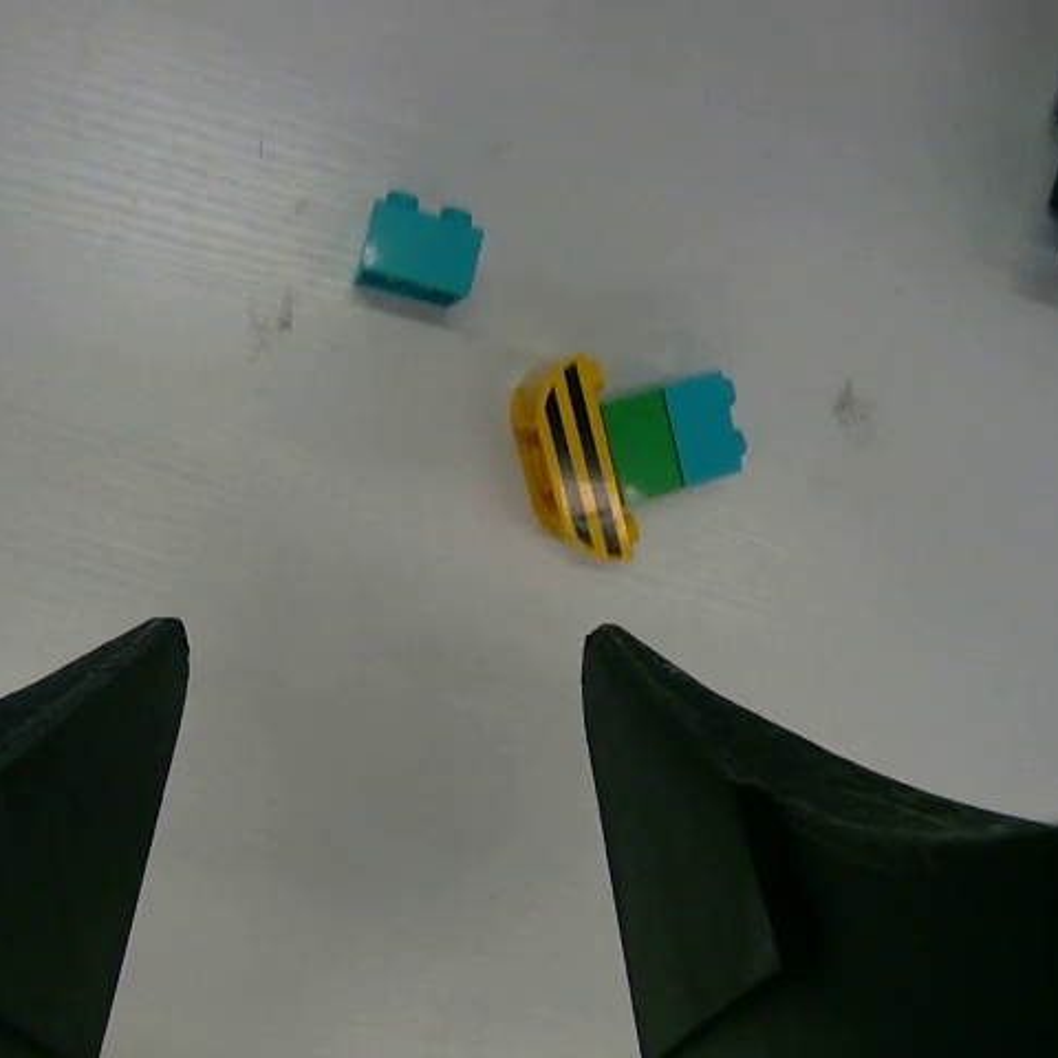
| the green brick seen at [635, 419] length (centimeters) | 3.1 |
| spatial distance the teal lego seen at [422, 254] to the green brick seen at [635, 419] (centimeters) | 7.8 |
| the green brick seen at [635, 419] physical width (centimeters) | 1.9 |
